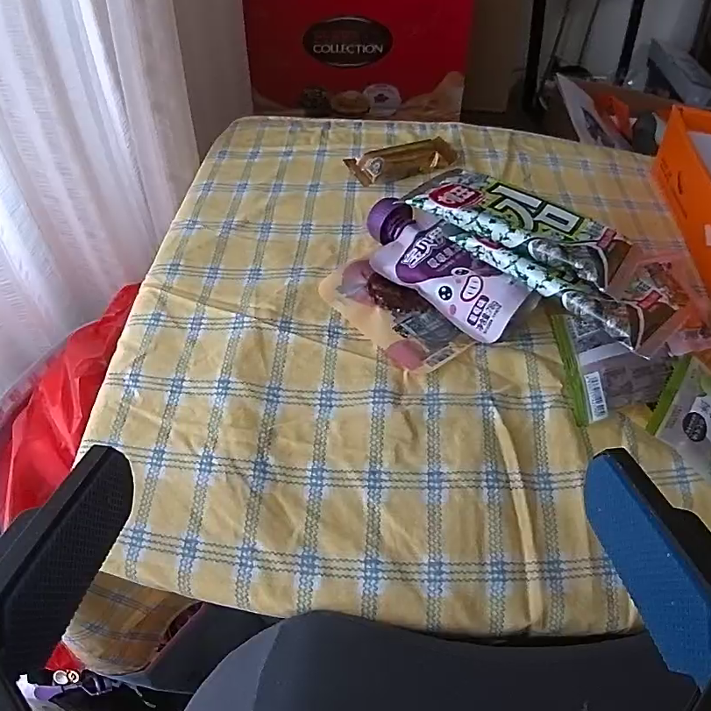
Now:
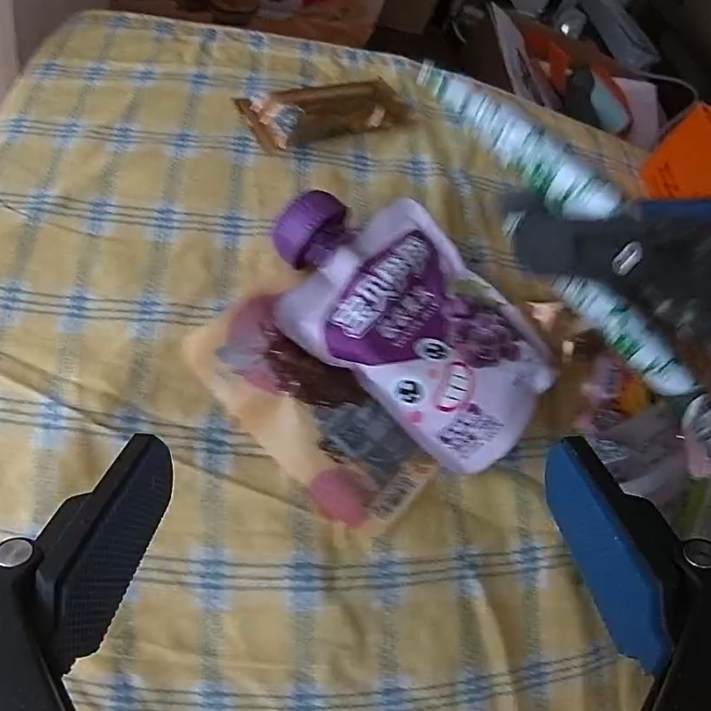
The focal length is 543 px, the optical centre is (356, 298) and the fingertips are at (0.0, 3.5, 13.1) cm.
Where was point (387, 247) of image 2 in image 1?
[435, 223]
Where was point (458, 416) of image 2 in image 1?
[475, 303]
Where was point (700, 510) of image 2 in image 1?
[683, 381]
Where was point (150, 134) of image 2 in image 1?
[293, 185]
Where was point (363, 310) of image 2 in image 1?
[418, 254]
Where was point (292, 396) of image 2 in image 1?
[380, 306]
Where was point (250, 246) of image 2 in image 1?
[358, 238]
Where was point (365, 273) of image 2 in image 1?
[420, 237]
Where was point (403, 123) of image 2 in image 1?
[454, 162]
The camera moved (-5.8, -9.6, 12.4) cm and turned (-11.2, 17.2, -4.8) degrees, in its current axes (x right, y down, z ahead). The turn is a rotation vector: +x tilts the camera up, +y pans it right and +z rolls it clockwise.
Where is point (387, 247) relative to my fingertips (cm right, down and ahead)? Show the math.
Match in image 1: (435, 223)
Lens distortion: small
Corrected for the turn = (435, 223) rotated by (11.2, -17.2, 4.8) degrees = (281, 110)
Disparity in y = 110 - 247 = -137 px
Pixels from centre = 110 - 298 = -188 px
Depth = (focal length · move down - pixels from centre · move ahead) / disparity = (543 · (-9.6) - (-188) · 12.4) / (-137) = (-5212.8 - (-2331.2)) / (-137) = -2881.6 / (-137) = 21.0 cm
Right of the camera = (x - centre x) · depth / focal length = (387 - 356) · 21.0 / 543 = 1.2 cm
Down from the camera = (y - centre y) · depth / focal length = (247 - 298) · 21.0 / 543 = -2.0 cm
Offset = (right, down, depth) - fingertips = (1.2, -2.0, 21.0) - (0.0, 3.5, 13.1) = (1.2, -5.5, 7.9) cm
Would closing now pinch that exact spot? no
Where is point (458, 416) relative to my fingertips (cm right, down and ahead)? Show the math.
Match in image 1: (475, 303)
Lens distortion: small
Corrected for the turn = (475, 303) rotated by (11.2, -17.2, 4.8) degrees = (314, 199)
Disparity in y = 199 - 416 = -217 px
Pixels from centre = 199 - 298 = -99 px
Depth = (focal length · move down - pixels from centre · move ahead) / disparity = (543 · (-9.6) - (-99) · 12.4) / (-217) = (-5212.8 - (-1227.6)) / (-217) = -3985.2 / (-217) = 18.4 cm
Right of the camera = (x - centre x) · depth / focal length = (458 - 356) · 18.4 / 543 = 3.5 cm
Down from the camera = (y - centre y) · depth / focal length = (416 - 298) · 18.4 / 543 = 4.0 cm
Offset = (right, down, depth) - fingertips = (3.5, 4.0, 18.4) - (0.0, 3.5, 13.1) = (3.5, 0.5, 5.3) cm
Would closing now pinch that exact spot? no
